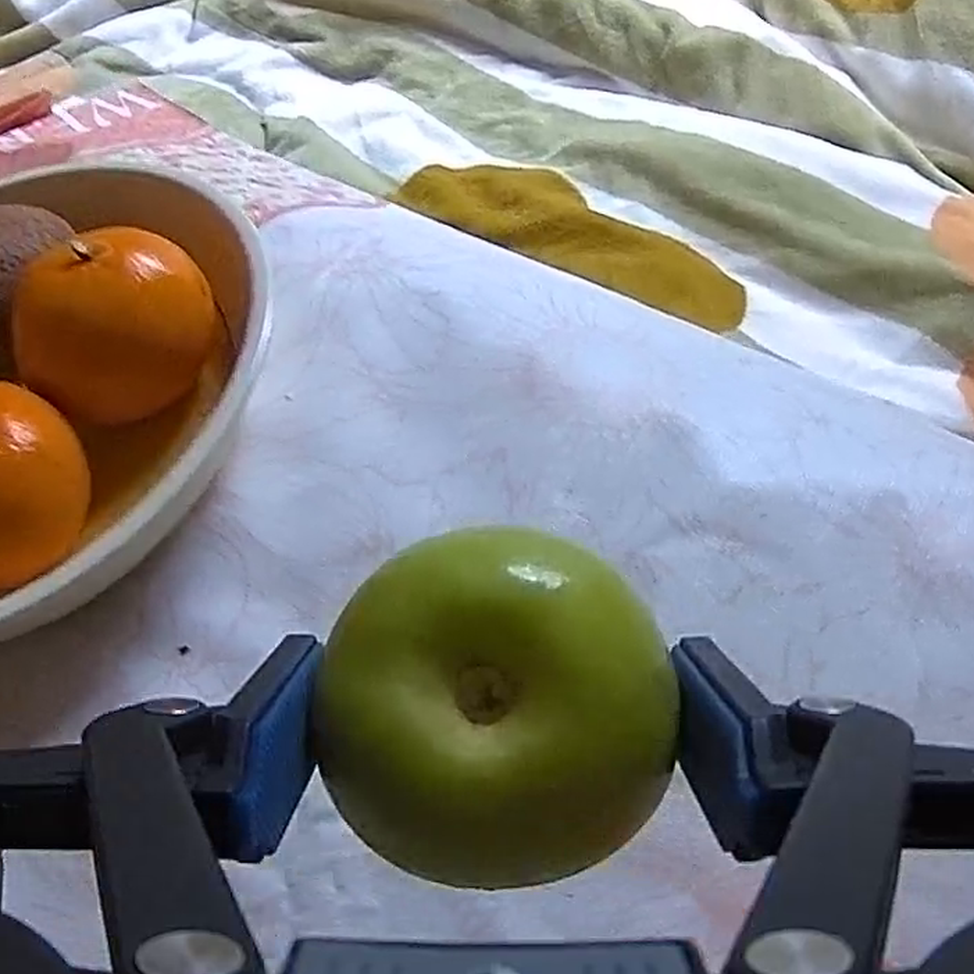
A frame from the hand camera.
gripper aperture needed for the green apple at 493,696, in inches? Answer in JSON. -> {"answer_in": 1.7}
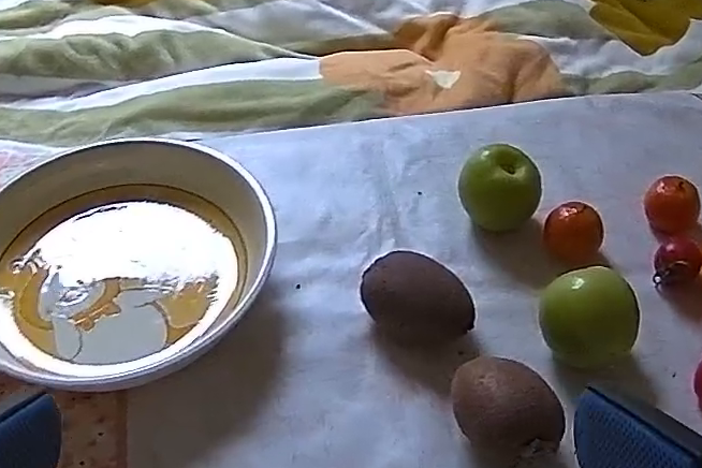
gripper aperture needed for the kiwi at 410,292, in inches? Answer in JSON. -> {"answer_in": 2.4}
